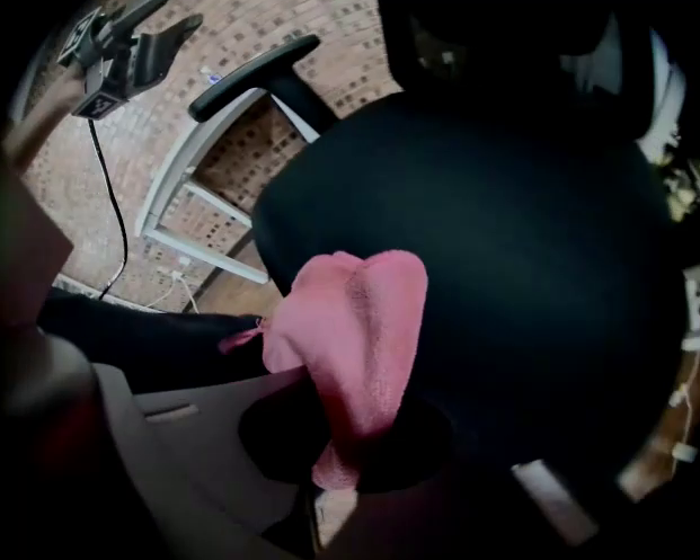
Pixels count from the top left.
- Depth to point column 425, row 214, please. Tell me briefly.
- Around 11.2 cm.
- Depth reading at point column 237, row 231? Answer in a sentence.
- It's 129.0 cm away.
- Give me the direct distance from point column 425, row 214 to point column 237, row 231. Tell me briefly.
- Around 160.6 cm.
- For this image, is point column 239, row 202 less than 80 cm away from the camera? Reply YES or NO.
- NO
